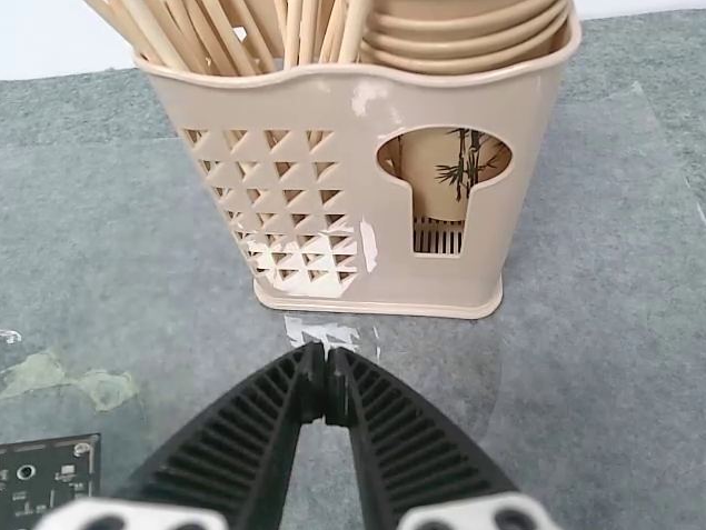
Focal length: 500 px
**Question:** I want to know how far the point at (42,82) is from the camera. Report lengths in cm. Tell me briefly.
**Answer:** Seen from the camera, the point at (42,82) lies at a depth of 43.9 cm.

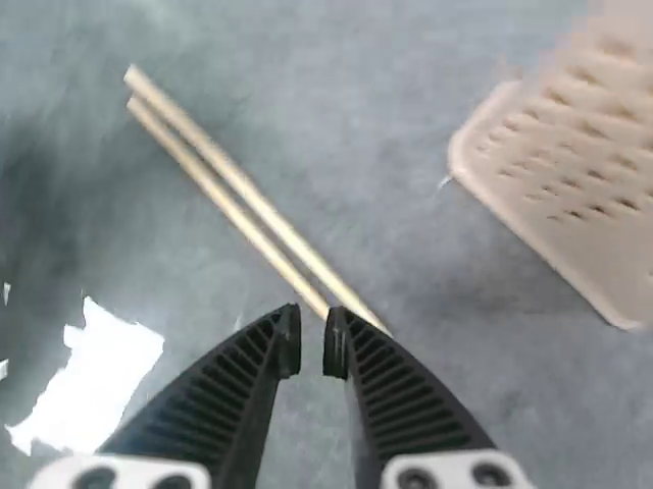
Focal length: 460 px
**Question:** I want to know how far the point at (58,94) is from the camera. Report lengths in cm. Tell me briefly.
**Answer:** Seen from the camera, the point at (58,94) lies at a depth of 23.3 cm.

